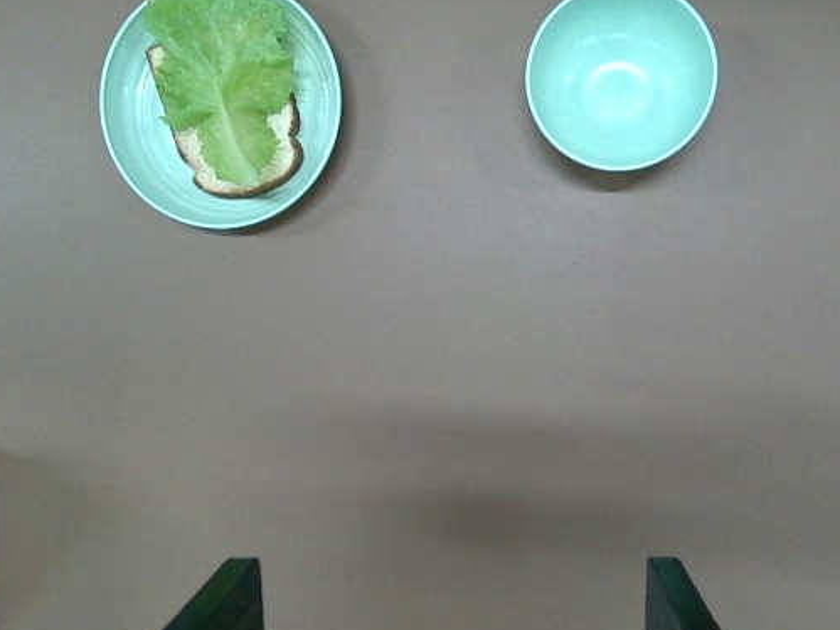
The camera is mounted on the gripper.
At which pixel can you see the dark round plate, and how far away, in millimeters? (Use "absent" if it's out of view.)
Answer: absent
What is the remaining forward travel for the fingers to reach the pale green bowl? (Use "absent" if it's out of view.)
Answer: about 360 mm
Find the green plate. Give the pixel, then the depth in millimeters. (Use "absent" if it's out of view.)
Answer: (315, 150), 528 mm
